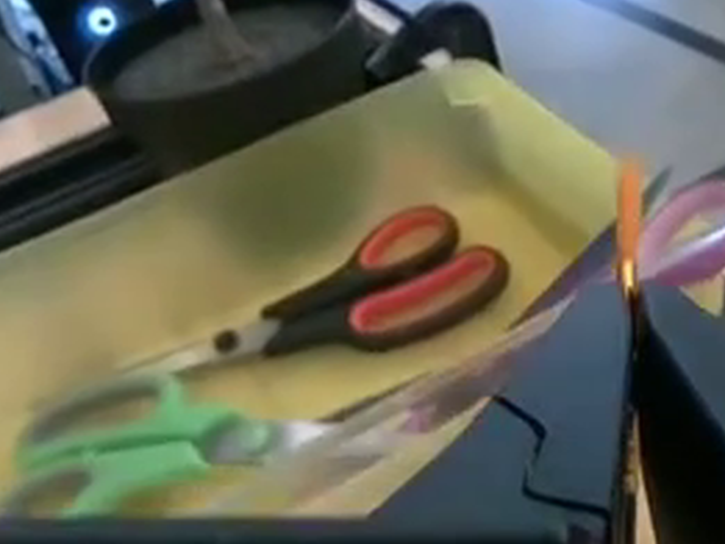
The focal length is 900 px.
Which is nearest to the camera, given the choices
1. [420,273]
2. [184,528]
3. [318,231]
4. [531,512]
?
[184,528]

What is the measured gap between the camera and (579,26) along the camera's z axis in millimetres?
2360

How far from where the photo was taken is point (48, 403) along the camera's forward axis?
39.4cm

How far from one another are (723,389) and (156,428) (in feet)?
0.945

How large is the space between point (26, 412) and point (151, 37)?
0.553 feet

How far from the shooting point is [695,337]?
0.286 feet

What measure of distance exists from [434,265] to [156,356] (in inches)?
4.71

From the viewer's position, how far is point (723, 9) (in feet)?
7.274

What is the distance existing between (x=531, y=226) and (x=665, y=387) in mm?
304

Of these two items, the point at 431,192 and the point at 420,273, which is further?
the point at 431,192

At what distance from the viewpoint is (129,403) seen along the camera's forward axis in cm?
37.2

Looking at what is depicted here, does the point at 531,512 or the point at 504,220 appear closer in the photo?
the point at 531,512

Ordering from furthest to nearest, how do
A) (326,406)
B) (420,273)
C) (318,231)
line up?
(318,231) → (420,273) → (326,406)

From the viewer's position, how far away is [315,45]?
0.379 metres

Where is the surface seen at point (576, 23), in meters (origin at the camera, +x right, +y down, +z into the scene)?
(0.581, -0.679, 2.376)

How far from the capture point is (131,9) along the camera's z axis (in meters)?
2.107

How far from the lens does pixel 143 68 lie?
41.6 centimetres

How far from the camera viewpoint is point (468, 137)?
0.412 metres

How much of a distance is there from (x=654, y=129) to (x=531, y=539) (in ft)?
6.551

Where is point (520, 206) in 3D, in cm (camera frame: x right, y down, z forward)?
(7.0, -2.9, 39.6)

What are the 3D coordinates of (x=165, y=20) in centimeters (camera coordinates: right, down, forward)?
(-8.8, -11.6, 43.5)

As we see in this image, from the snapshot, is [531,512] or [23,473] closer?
[531,512]

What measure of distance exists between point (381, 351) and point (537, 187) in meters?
0.093
